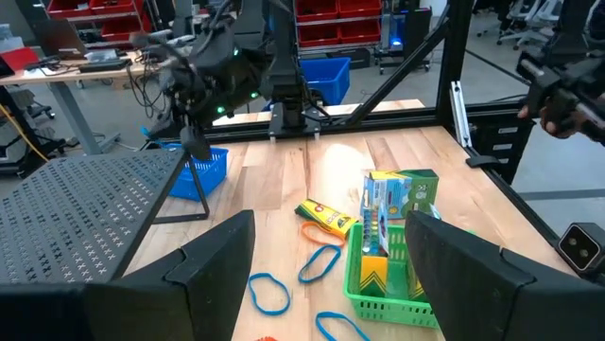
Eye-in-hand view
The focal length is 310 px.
The gap from the gripper tips to the green basket at (x=389, y=309) is around twenty-six centimetres.
